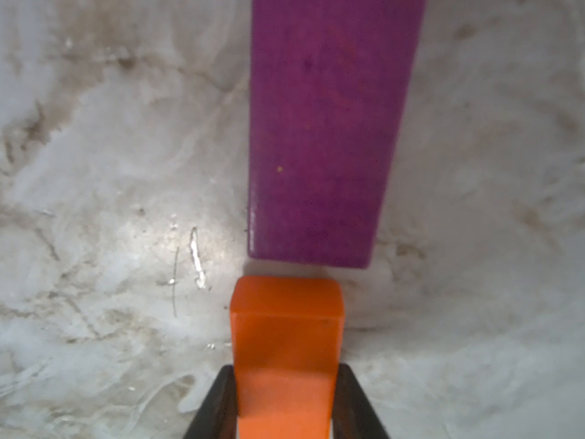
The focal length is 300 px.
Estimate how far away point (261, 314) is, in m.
0.08
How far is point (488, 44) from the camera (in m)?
0.06
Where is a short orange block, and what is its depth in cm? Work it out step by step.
Location: (287, 312)
Edges: (234, 367), (337, 371)
Size in the image = √((337 - 234)² + (371 - 367)²) = 103 px
Actual size ≈ 2.8 cm
Distance = focal length × actual size / size in the image = 300 × 2.8 / 103 = 8.2 cm
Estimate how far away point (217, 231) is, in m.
0.09
